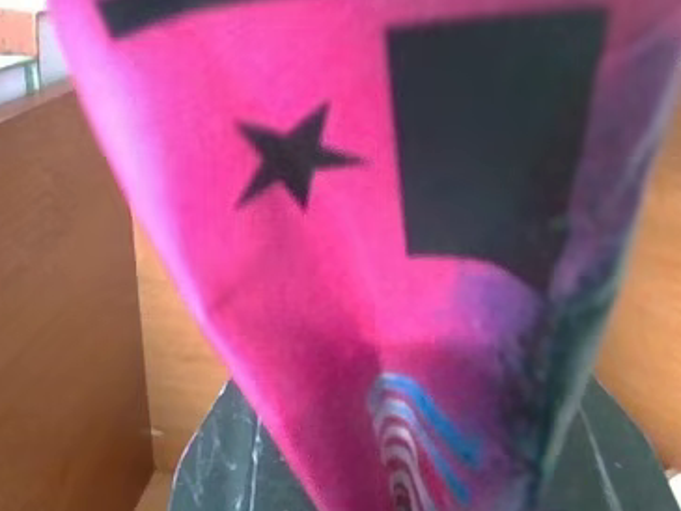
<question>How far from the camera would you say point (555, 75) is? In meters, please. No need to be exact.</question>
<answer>0.04 meters from the camera.</answer>
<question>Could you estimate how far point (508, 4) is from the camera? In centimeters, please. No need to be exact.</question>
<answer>Around 4 centimeters.</answer>
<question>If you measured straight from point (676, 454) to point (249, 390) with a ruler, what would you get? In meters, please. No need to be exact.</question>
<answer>My estimate is 0.37 meters.</answer>
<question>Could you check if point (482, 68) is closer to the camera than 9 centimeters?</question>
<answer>Yes</answer>
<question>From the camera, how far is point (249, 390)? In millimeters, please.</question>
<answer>The depth is 57 millimeters.</answer>
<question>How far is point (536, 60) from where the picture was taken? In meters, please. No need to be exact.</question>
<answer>It's roughly 0.04 meters from the lens.</answer>
